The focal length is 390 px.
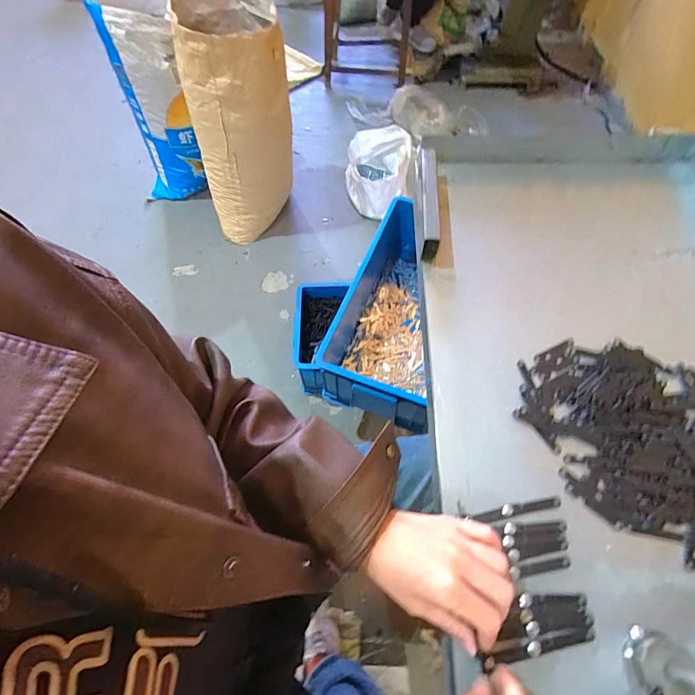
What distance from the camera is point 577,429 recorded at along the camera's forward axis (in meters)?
0.38

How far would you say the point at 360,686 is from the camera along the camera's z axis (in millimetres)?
688

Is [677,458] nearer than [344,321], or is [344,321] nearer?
[677,458]

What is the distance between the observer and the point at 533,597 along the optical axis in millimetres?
310

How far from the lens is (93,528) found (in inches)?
6.33

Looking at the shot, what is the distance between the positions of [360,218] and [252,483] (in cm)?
156.7

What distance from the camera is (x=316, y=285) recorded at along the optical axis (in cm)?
124.0

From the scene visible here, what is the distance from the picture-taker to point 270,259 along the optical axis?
161.3cm

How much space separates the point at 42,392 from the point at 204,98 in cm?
134.1

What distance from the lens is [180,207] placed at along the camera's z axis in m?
1.75

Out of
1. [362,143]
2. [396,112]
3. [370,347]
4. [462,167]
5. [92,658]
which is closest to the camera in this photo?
[92,658]

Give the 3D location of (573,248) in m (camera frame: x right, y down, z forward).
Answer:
(0.287, -0.126, 0.493)

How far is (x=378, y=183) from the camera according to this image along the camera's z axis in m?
1.57

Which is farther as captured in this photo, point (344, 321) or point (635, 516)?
point (344, 321)

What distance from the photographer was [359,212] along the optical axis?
1.72 metres

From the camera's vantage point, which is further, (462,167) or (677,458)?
(462,167)

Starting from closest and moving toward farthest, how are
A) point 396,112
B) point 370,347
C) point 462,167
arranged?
point 462,167, point 370,347, point 396,112

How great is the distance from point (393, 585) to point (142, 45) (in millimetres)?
1593

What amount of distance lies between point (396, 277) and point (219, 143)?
2.449 ft

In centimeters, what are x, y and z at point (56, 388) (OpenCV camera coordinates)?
(-12.1, 1.7, 16.2)

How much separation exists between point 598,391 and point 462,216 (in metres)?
0.27

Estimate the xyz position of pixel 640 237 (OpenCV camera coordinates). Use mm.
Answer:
(382, -143, 507)

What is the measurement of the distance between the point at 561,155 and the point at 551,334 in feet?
1.07
